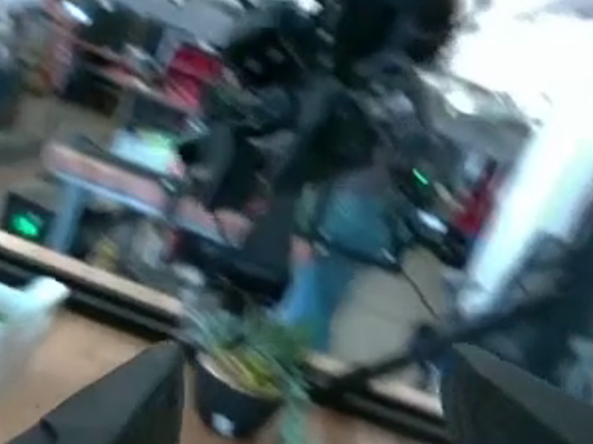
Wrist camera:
The distance from the camera to the spot at (338, 119) is 44 cm.
The distance from the camera to the spot at (373, 405) is 78 cm.
The distance from the camera to the spot at (260, 179) is 47 cm.
The distance from the camera to the spot at (185, 14) is 480 cm.
The distance from the camera to the spot at (189, 379) is 68 cm.
The distance from the camera to the spot at (478, 435) is 9 cm.
In this image, the depth of the spot at (320, 435) is roughly 69 cm.
